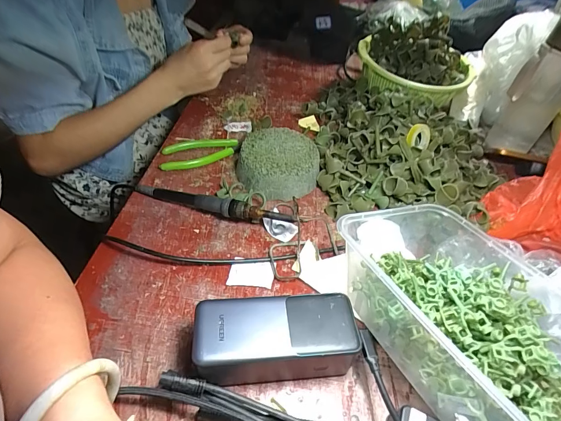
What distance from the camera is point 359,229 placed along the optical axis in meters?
0.379

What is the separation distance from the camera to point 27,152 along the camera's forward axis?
0.457m

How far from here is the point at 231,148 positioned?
1.603ft

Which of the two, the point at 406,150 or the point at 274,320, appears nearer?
the point at 274,320

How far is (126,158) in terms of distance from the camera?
1.964 ft

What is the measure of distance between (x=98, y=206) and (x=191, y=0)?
16.00 inches

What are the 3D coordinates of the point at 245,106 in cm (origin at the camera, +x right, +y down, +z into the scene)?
(-6.0, -17.9, 58.2)

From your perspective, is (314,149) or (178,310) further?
(314,149)

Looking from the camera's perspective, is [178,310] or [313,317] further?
[178,310]

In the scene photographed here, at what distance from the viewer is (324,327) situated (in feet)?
0.889

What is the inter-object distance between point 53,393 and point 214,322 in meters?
0.107

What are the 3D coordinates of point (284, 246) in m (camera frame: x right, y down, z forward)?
(0.004, 0.040, 0.383)

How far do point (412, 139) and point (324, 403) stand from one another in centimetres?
33.8

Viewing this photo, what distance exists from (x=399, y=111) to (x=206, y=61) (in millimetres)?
274

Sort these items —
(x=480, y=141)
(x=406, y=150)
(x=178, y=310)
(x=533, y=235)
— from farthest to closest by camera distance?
(x=480, y=141) → (x=406, y=150) → (x=533, y=235) → (x=178, y=310)

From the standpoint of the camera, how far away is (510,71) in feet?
1.805

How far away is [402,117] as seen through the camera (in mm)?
477

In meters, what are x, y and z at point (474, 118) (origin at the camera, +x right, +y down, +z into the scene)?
(0.342, -0.163, 0.595)

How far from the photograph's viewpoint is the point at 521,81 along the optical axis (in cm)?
50.0

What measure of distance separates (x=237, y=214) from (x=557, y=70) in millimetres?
497

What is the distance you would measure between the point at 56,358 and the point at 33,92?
0.355 m

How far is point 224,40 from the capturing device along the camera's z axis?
474 millimetres

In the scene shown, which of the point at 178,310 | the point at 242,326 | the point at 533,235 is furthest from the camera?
the point at 533,235
